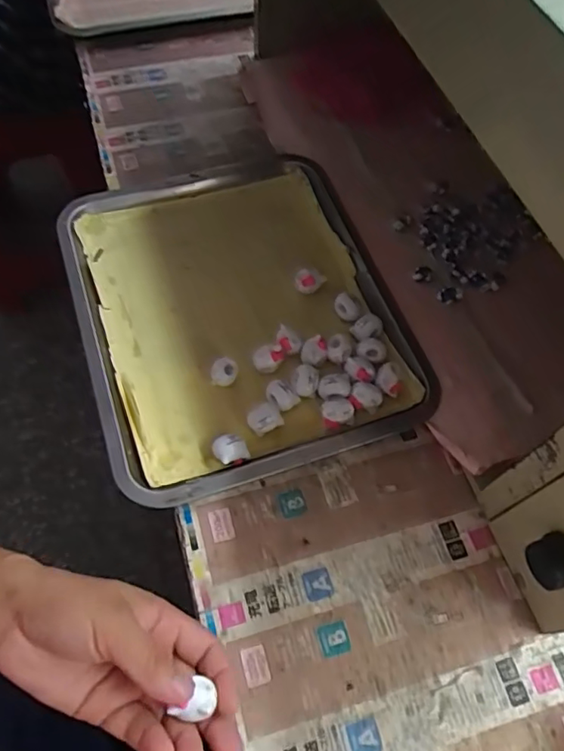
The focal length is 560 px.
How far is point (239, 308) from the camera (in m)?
0.497
